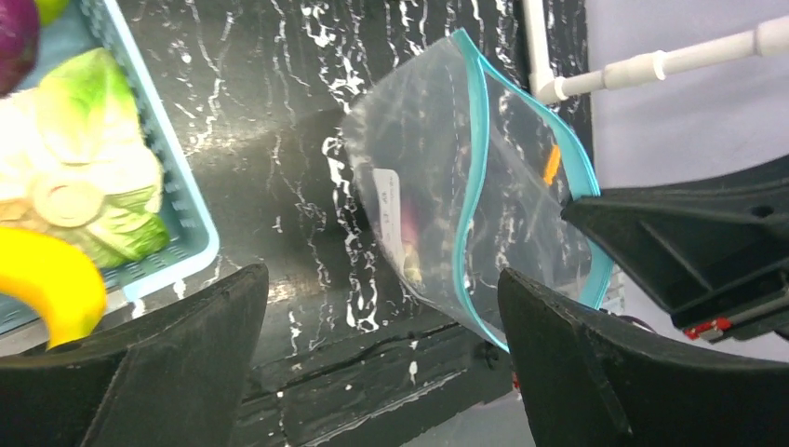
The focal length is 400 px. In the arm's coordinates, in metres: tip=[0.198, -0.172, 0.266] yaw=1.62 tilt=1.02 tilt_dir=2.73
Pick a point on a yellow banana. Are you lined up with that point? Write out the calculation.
Yellow banana: at (46, 279)
Where the gripper would land if it went straight down: (214, 245)
Error right in the picture ~ -0.108 m
Error up in the picture ~ -0.010 m
Picture right, in the arm's axes = (cos(yaw), sin(yaw)) = (cos(1.62), sin(1.62)) = (-0.049, 0.999)
Picture up, in the arm's axes = (-sin(yaw), cos(yaw)) = (-0.999, -0.049)
Move = error right * picture right + error up * picture up = -0.108 * (-0.049, 0.999) + (-0.010) * (-0.999, -0.049) = (0.015, -0.107) m
Target = tip + move = (0.198, -0.172) + (0.015, -0.107) = (0.213, -0.279) m
Distance to move = sqrt(0.015**2 + (-0.107)**2) = 0.108 m
Lined up (within 0.02 m)? 0.108 >= 0.02, so no
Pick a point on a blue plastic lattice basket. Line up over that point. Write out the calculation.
Blue plastic lattice basket: at (191, 223)
Where the gripper would land if it went straight down: (214, 245)
Error right in the picture ~ -0.030 m
Error up in the picture ~ 0.020 m
Picture right, in the arm's axes = (cos(yaw), sin(yaw)) = (cos(1.62), sin(1.62)) = (-0.049, 0.999)
Picture up, in the arm's axes = (-sin(yaw), cos(yaw)) = (-0.999, -0.049)
Move = error right * picture right + error up * picture up = -0.030 * (-0.049, 0.999) + 0.020 * (-0.999, -0.049) = (-0.019, -0.031) m
Target = tip + move = (0.198, -0.172) + (-0.019, -0.031) = (0.179, -0.203) m
Distance to move = sqrt((-0.019)**2 + (-0.031)**2) = 0.036 m
Lined up before moving (within 0.02 m)? 0.036 >= 0.02, so no
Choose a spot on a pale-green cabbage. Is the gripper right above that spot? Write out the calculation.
Pale-green cabbage: at (93, 158)
Where the gripper would land if it went straight down: (214, 245)
Error right in the picture ~ -0.087 m
Error up in the picture ~ 0.058 m
Picture right, in the arm's axes = (cos(yaw), sin(yaw)) = (cos(1.62), sin(1.62)) = (-0.049, 0.999)
Picture up, in the arm's axes = (-sin(yaw), cos(yaw)) = (-0.999, -0.049)
Move = error right * picture right + error up * picture up = -0.087 * (-0.049, 0.999) + 0.058 * (-0.999, -0.049) = (-0.054, -0.090) m
Target = tip + move = (0.198, -0.172) + (-0.054, -0.090) = (0.144, -0.262) m
Distance to move = sqrt((-0.054)**2 + (-0.090)**2) = 0.105 m
Lined up (within 0.02 m)? 0.105 >= 0.02, so no
